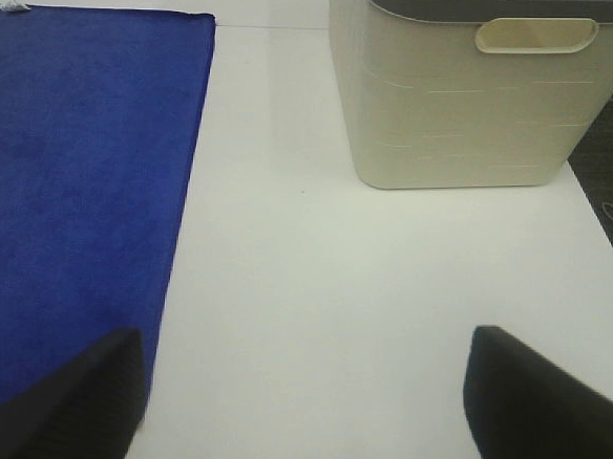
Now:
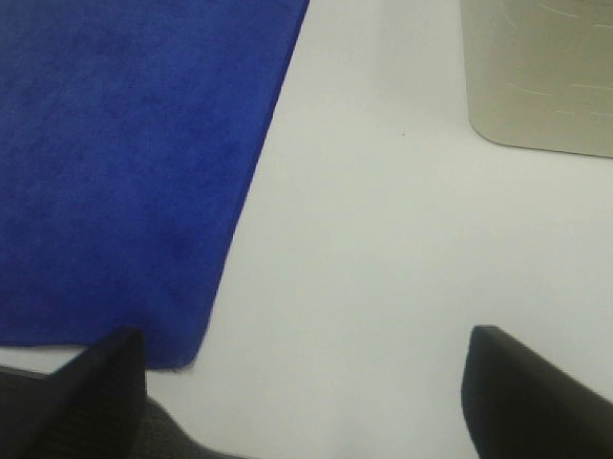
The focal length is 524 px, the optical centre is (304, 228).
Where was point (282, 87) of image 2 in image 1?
[193, 165]
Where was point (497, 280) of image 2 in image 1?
[394, 303]
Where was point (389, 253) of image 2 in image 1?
[304, 295]
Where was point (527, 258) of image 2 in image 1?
[416, 281]
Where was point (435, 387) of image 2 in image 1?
[355, 403]
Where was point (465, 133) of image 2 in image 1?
[354, 184]
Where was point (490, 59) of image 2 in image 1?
[360, 123]
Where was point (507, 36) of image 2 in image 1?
[368, 105]
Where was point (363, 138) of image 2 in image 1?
[269, 200]
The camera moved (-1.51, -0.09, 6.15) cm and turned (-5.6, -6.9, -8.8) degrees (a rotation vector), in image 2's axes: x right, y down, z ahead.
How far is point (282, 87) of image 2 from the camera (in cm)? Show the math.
In image 1: (193, 165)
Lens distortion: small
With the camera's turn undone = (193, 165) rotated by (5.6, 6.9, 8.8) degrees = (271, 102)
Disparity in y = 102 - 87 = 15 px
Pixels from centre = 102 - 228 = -126 px
Depth = (focal length * move down - pixels from centre * move ahead) / disparity = (524 * (-0.09) - (-126) * 6.15) / 15 = (-47.16 - (-774.9)) / 15 = 727.74 / 15 = 48.5 cm
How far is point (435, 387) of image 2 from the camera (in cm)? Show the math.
In image 1: (355, 403)
Lens distortion: small
With the camera's turn undone = (355, 403) rotated by (5.6, 6.9, 8.8) degrees = (394, 361)
Disparity in x = 394 - 435 = -41 px
Pixels from centre = 394 - 304 = 90 px
Depth = (focal length * move right - pixels from centre * move ahead) / disparity = (524 * (-1.51) - 90 * 6.15) / (-41) = (-791.24 - 553.5) / (-41) = -1344.74 / (-41) = 32.8 cm
